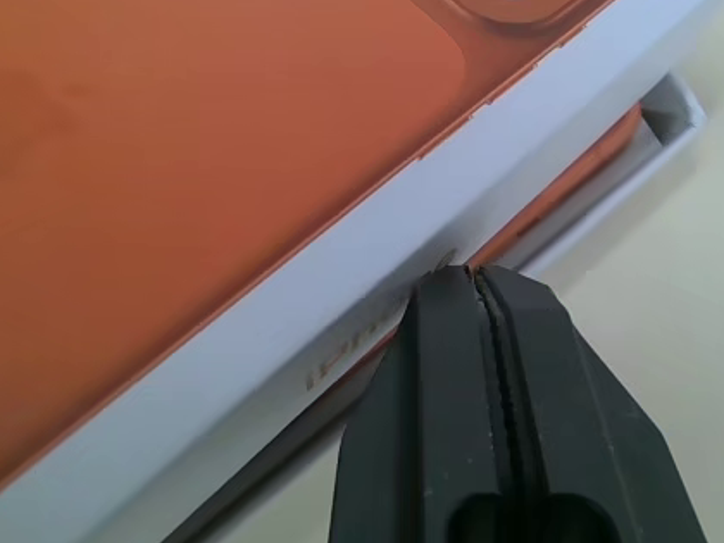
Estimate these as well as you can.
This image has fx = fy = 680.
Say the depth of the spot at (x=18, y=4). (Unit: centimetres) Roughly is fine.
10cm
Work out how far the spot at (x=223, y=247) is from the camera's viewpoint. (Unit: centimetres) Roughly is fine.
9cm
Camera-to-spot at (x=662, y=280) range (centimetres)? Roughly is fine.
14cm
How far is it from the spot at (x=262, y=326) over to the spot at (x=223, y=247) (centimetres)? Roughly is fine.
1cm
